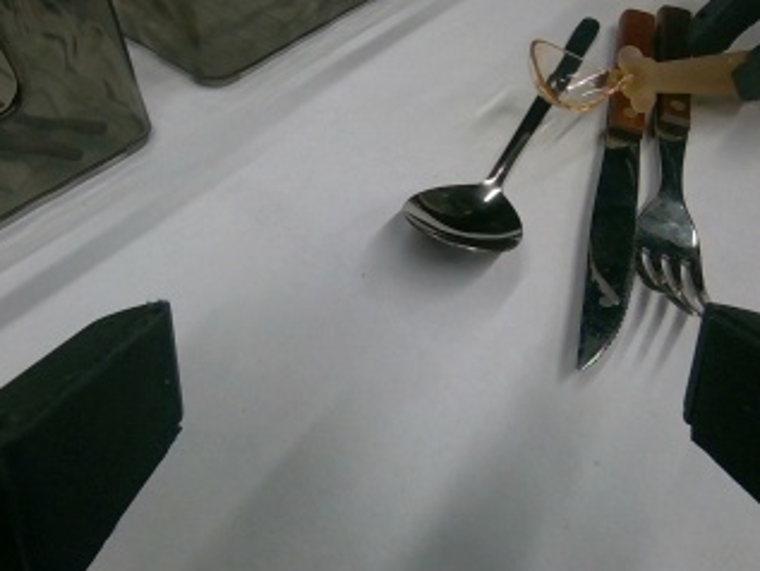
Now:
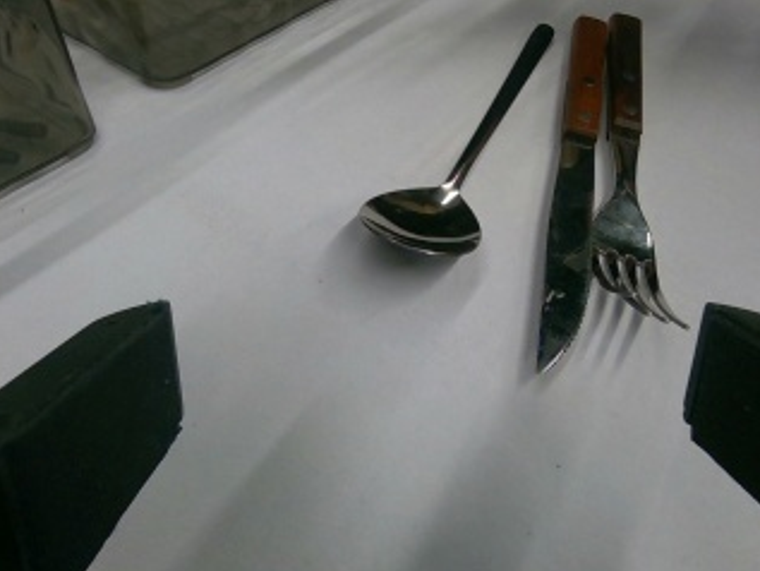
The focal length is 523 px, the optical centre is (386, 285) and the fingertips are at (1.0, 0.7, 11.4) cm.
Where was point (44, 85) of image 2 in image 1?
[105, 85]
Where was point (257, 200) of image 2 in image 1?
[304, 195]
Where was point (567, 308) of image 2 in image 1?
[607, 306]
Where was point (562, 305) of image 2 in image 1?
[602, 304]
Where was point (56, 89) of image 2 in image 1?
[115, 90]
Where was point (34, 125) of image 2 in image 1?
[96, 124]
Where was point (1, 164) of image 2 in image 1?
[66, 160]
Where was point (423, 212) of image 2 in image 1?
[465, 208]
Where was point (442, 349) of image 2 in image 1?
[482, 343]
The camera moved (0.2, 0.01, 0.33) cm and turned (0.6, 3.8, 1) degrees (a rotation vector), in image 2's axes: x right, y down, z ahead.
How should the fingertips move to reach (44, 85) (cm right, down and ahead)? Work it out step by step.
In image 1: (105, 85)
Lens distortion: small, but the shift is too small to rely on once the turn is undone
Depth by eye ~ 14.9 cm
Right of the camera ~ -9.9 cm
Down from the camera ~ -5.8 cm
Offset = (right, down, depth) - fingertips = (-9.9, -5.8, 14.9) - (1.0, 0.7, 11.4) = (-10.9, -6.5, 3.5) cm
Between the fingers? no
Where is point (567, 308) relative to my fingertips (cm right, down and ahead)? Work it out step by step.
In image 1: (607, 306)
Lens distortion: small
Corrected for the turn = (607, 306) rotated by (-0.6, -3.8, -1) degrees = (568, 307)
Shift in x = 568 - 567 = 1 px, too small to triangulate
Depth by eye ~ 15.1 cm
Right of the camera = (x - centre x) * depth / focal length = (567 - 386) * 15.1 / 523 = 5.2 cm
Down from the camera = (y - centre y) * depth / focal length = (308 - 285) * 15.1 / 523 = 0.7 cm
Offset = (right, down, depth) - fingertips = (5.2, 0.7, 15.1) - (1.0, 0.7, 11.4) = (4.2, 0.0, 3.7) cm
Between the fingers? no
